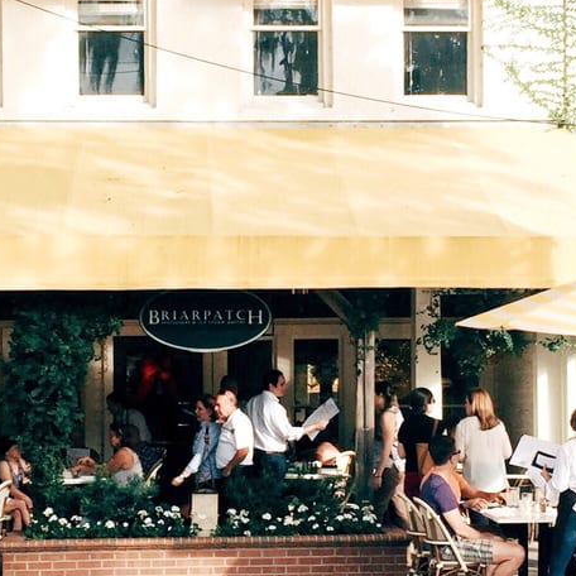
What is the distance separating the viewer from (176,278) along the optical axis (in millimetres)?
13655

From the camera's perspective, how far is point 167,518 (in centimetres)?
1337

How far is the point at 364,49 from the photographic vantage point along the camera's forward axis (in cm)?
1623

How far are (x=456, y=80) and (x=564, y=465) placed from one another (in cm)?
611

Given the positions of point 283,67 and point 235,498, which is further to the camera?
point 283,67

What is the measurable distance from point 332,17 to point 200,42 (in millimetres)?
1383

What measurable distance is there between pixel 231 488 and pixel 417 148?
4201mm

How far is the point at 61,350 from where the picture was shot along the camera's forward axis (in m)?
14.1

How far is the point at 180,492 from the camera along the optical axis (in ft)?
47.6

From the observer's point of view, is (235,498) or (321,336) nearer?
(235,498)

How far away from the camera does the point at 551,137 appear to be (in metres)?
16.1

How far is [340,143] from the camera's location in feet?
51.9

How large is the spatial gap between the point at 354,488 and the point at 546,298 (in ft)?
12.1

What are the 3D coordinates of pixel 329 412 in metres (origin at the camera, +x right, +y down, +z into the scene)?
(0.37, 1.14, 14.88)

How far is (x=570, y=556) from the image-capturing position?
459 inches

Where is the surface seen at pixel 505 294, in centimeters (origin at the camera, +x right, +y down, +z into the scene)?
(212, 6, 1571)

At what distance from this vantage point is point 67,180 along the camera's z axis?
48.2 feet

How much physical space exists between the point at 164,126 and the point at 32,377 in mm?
3249

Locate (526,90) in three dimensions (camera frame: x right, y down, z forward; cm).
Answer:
(242, -201, 1621)

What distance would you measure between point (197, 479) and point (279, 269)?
1.92m
